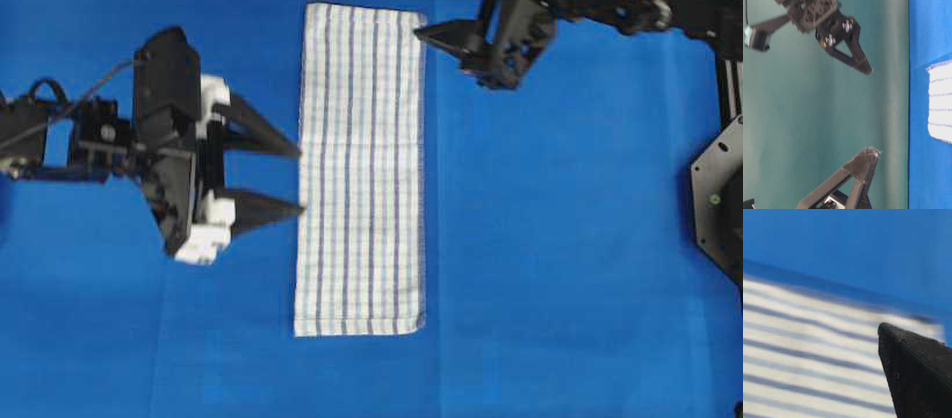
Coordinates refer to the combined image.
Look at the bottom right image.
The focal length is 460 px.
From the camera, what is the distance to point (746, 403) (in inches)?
11.91

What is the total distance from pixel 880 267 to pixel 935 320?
64 millimetres

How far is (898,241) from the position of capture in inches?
16.43

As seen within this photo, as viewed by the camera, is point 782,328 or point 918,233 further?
point 918,233

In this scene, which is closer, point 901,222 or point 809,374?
point 809,374

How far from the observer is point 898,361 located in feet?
0.466

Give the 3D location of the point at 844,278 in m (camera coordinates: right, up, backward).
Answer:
(-0.003, 0.029, -0.379)

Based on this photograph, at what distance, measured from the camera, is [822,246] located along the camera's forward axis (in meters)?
0.388

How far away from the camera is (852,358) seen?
34.5cm

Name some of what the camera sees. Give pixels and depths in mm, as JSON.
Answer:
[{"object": "towel", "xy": [814, 378], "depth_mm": 327}]

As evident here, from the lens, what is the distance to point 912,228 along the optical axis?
43.0 centimetres

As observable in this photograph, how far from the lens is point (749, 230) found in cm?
37.1

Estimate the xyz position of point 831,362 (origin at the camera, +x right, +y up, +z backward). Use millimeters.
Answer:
(-12, -36, -338)

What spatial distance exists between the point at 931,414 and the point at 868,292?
9.85 inches

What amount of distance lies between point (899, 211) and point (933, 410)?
0.345 meters

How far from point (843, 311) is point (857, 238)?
7.8 centimetres

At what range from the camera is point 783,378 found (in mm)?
320
